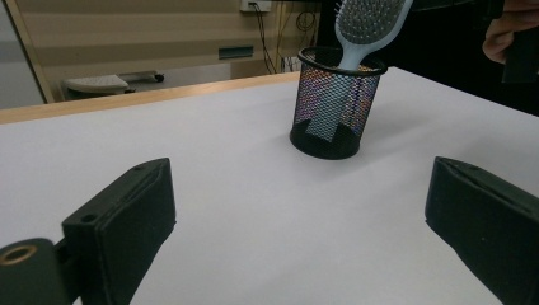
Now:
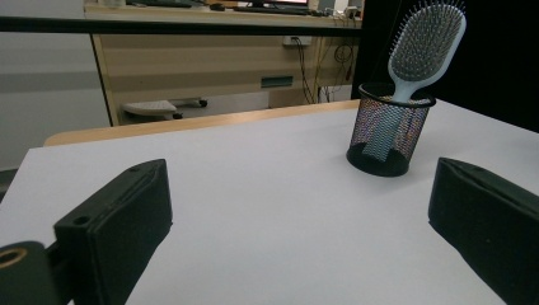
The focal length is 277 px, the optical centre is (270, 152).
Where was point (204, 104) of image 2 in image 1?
[160, 79]
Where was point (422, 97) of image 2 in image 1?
[373, 63]
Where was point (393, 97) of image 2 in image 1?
[340, 64]
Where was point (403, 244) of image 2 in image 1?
[344, 248]
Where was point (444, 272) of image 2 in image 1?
[390, 283]
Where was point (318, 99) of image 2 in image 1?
[281, 71]
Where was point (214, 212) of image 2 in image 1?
hidden
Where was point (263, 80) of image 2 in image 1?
[221, 51]
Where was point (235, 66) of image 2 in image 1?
[188, 35]
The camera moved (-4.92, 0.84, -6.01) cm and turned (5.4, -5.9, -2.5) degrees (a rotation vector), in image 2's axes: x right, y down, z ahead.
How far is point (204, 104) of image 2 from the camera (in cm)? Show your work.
In image 1: (160, 79)
Lens distortion: small
Corrected for the turn = (160, 79) rotated by (-5.4, 5.9, 2.5) degrees = (196, 104)
Parallax in x = 196 - 204 = -8 px, too small to triangulate
Estimated depth ≈ 223.7 cm
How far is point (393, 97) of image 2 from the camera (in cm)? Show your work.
In image 1: (340, 64)
Lens distortion: small
Corrected for the turn = (340, 64) rotated by (-5.4, 5.9, 2.5) degrees = (372, 93)
Parallax in x = 372 - 393 = -21 px
Pixels from centre = 372 - 270 = 102 px
Depth = (focal length * move right - pixels from centre * move ahead) / parallax = (277 * (-4.92) - 102 * (-6.01)) / (-21) = (-1362.84 - (-613.02)) / (-21) = -749.82 / (-21) = 35.7 cm
